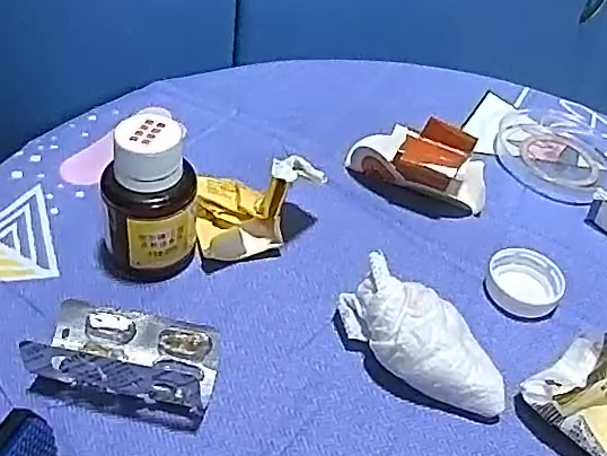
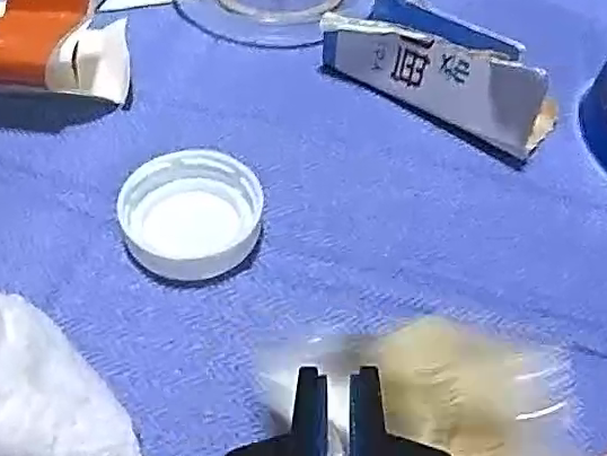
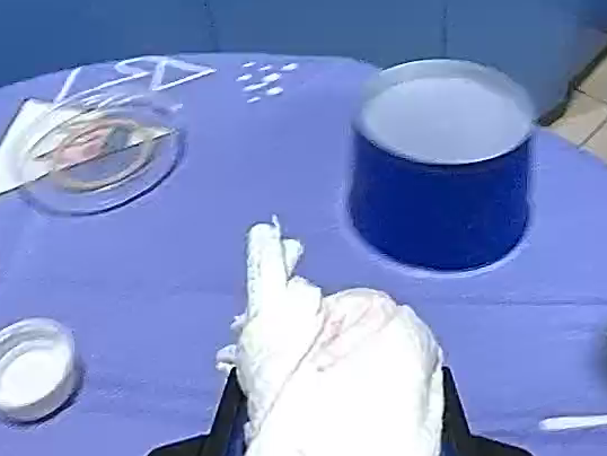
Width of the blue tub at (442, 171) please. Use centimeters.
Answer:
Somewhere near 6.7 centimeters.
